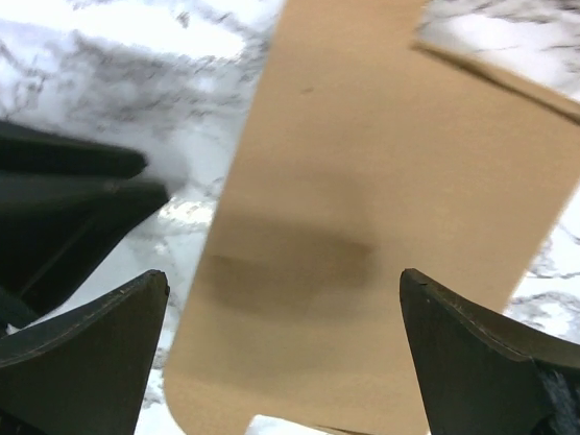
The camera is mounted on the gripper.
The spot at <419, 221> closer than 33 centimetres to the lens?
Yes
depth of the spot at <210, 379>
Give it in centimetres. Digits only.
19
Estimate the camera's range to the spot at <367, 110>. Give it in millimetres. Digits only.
151
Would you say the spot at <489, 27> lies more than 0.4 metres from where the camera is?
No
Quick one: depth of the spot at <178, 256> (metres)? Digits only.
0.24
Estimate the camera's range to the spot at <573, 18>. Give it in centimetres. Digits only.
20
